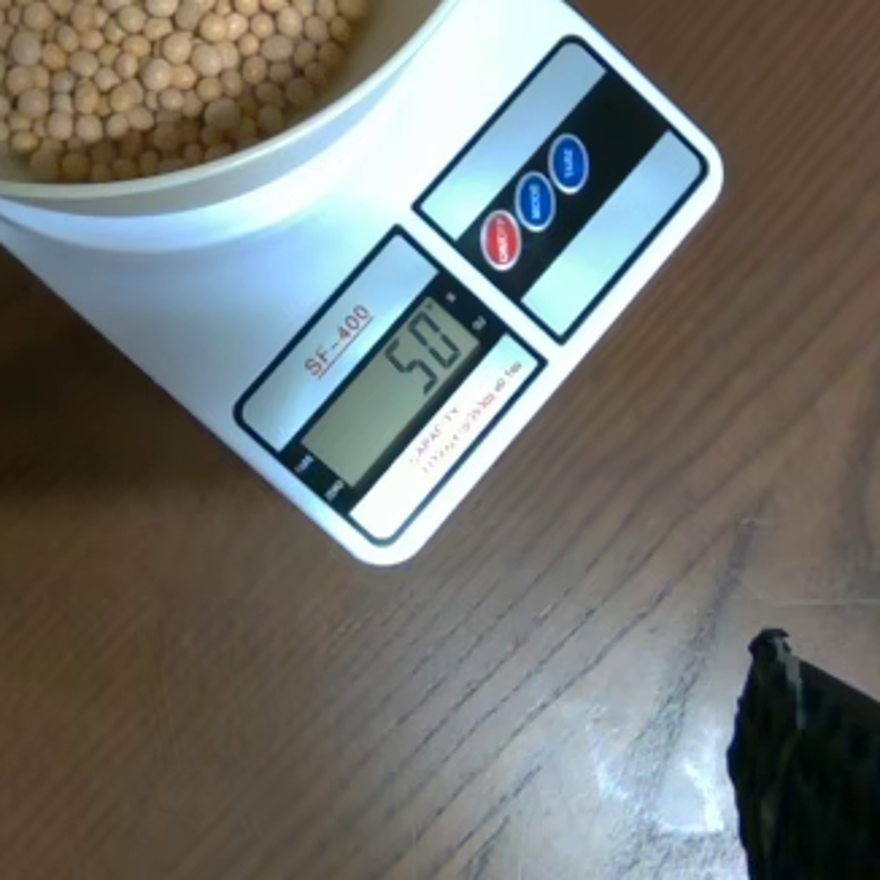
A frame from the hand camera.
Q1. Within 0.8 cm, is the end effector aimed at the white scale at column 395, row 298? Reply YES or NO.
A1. NO.

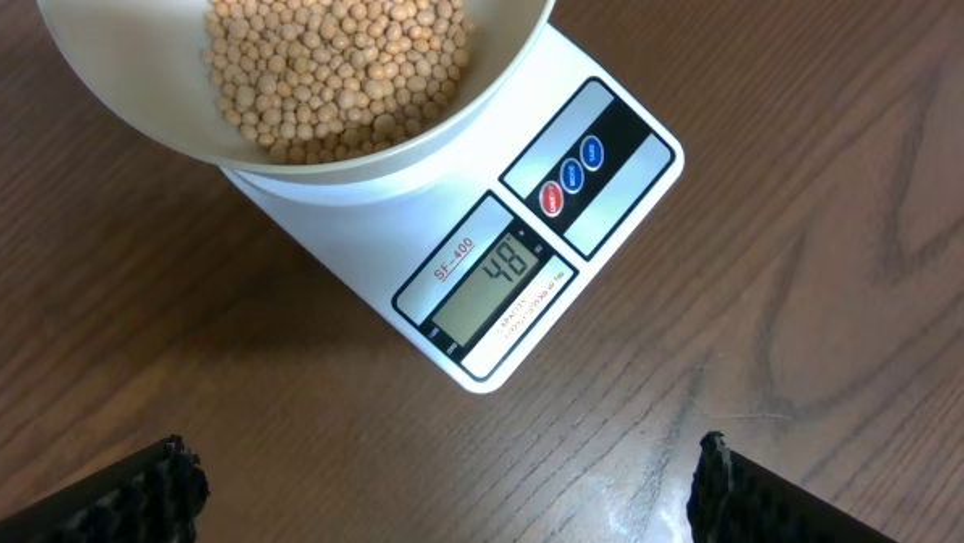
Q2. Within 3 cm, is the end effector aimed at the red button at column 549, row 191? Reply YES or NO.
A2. NO.

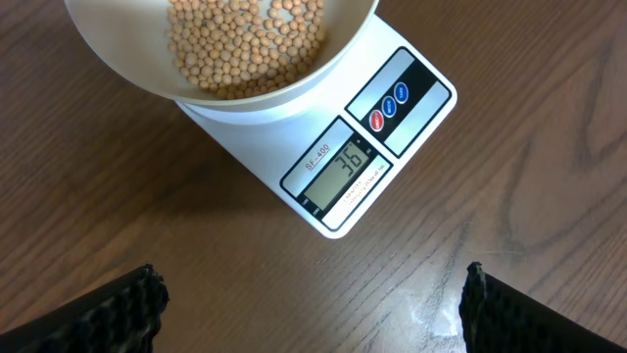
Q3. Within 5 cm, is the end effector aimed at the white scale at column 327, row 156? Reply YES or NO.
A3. YES.

